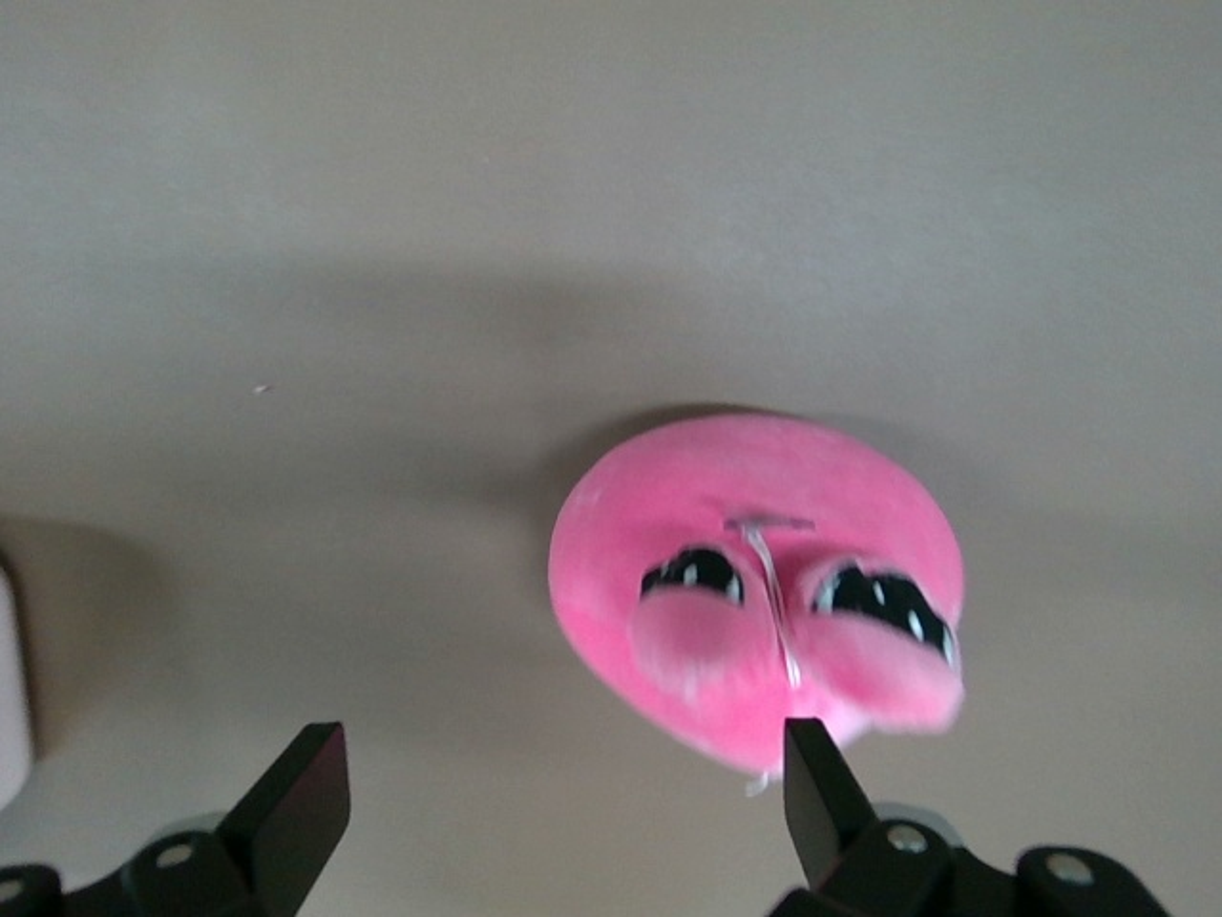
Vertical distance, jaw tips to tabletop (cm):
25
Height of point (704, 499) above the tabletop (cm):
11
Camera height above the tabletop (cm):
39
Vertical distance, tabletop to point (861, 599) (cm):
16
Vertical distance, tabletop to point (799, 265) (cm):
0
